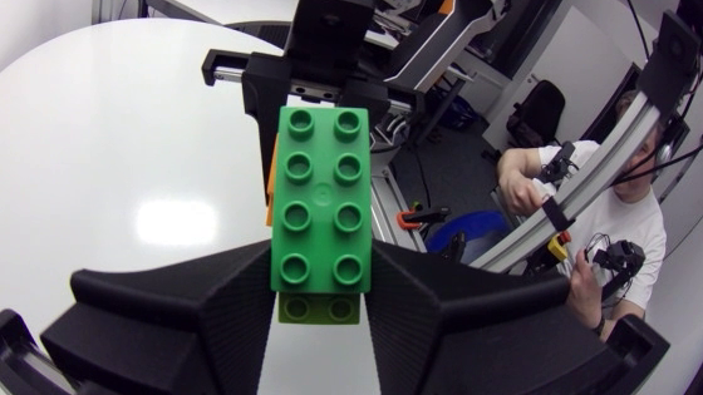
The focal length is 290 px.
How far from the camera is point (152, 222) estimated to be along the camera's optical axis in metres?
0.298

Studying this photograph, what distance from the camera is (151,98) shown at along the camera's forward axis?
0.411 meters

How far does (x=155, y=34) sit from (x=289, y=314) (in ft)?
2.677

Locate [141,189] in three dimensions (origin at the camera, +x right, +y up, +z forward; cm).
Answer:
(-28.4, 0.3, 31.2)

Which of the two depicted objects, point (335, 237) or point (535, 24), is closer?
point (335, 237)

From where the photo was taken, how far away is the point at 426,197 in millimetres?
1801

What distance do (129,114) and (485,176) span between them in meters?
2.629

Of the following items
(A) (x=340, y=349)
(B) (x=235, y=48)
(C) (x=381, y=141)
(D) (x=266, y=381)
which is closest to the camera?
(D) (x=266, y=381)

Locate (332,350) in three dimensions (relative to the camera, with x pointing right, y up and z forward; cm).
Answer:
(-1.9, -18.9, 31.6)

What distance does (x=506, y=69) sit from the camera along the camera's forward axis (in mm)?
3040

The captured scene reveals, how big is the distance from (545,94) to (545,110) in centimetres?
16.9

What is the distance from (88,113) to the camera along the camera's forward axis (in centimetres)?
31.9

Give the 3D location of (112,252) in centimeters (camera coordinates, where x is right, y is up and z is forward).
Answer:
(-27.9, -7.6, 24.6)

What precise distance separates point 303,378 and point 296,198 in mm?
282

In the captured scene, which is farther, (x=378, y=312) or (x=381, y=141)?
(x=381, y=141)

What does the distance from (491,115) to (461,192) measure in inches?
72.35

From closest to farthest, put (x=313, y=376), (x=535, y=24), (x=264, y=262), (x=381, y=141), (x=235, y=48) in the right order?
(x=264, y=262) < (x=313, y=376) < (x=381, y=141) < (x=235, y=48) < (x=535, y=24)

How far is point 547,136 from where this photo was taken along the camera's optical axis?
237.3 centimetres

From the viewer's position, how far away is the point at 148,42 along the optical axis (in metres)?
0.508

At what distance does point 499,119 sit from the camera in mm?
2934

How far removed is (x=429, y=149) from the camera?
2.233 m

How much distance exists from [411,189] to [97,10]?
1802 mm

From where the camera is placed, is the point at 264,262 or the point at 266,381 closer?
the point at 264,262
